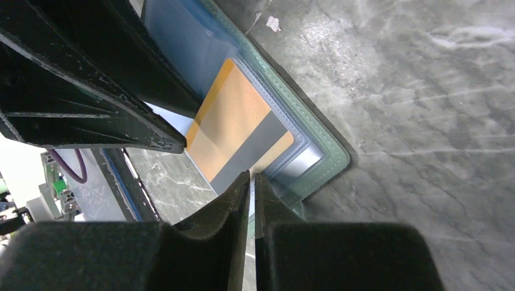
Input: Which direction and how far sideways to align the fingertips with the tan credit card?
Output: Left 0.007 m
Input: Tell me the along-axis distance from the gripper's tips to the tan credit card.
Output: ~0.017 m
